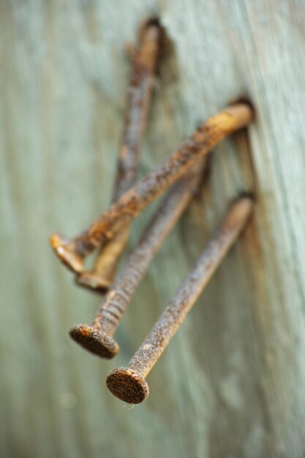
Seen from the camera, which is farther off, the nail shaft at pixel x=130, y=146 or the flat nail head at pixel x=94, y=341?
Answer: The nail shaft
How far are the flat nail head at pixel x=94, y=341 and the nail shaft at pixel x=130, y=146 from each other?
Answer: 4.4 cm
